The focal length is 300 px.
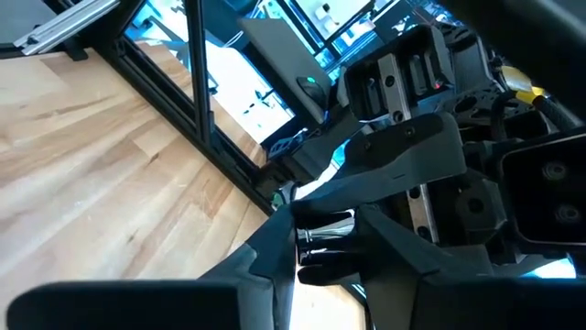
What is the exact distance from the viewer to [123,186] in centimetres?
36.4

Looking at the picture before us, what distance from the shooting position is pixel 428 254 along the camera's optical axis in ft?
0.219

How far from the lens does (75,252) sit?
284 mm

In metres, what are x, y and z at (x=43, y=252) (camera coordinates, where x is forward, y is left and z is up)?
(0.264, 0.230, -0.078)

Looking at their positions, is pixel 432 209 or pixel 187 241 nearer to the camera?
pixel 432 209

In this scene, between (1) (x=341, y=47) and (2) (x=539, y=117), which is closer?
(2) (x=539, y=117)

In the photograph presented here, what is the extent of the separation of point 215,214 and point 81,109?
227mm

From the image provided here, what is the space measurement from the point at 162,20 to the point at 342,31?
1.365 m

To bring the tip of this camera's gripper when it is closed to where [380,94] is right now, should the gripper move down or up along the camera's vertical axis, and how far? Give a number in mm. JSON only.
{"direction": "up", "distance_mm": 59}

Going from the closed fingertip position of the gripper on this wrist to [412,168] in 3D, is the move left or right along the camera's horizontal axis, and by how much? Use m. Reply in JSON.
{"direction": "right", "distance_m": 0.036}

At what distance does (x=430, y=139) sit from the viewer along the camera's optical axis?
12.2 centimetres

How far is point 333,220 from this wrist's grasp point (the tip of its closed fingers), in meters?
0.007

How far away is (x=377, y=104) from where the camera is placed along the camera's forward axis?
0.173 meters

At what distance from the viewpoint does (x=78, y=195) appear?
12.44 inches

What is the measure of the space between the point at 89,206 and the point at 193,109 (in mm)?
261

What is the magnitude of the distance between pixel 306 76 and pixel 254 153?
0.379m

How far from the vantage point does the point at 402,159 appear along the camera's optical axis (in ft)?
0.393

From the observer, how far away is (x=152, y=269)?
13.13 inches

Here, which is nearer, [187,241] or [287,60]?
[187,241]

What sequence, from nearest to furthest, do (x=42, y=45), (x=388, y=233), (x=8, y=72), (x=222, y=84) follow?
(x=388, y=233), (x=8, y=72), (x=42, y=45), (x=222, y=84)

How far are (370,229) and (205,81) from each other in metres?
0.447

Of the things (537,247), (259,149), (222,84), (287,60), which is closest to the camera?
(537,247)

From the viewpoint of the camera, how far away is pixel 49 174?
0.305m

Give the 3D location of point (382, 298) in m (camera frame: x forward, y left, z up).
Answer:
(0.077, -0.022, -0.035)

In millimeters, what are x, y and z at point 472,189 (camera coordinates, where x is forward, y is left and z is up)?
(134, -79, -11)

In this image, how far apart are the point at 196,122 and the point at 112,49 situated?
0.166 metres

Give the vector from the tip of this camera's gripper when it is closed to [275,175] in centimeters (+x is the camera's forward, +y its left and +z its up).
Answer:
(43.1, 5.3, 0.1)
